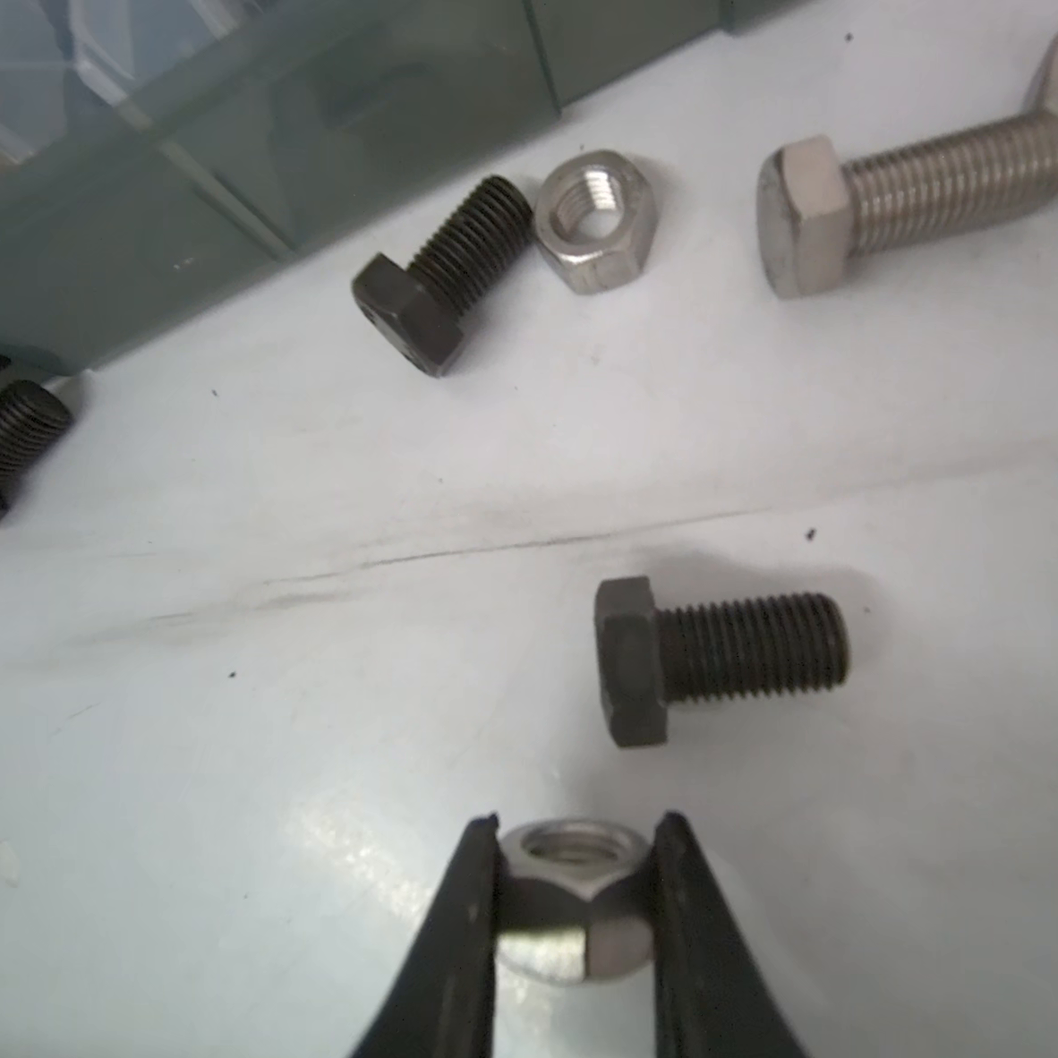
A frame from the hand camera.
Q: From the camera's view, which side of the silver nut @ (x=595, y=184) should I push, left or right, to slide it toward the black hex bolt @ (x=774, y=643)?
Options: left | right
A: left
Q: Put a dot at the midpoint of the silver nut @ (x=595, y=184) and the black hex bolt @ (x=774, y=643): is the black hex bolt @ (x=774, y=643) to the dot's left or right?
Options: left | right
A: right
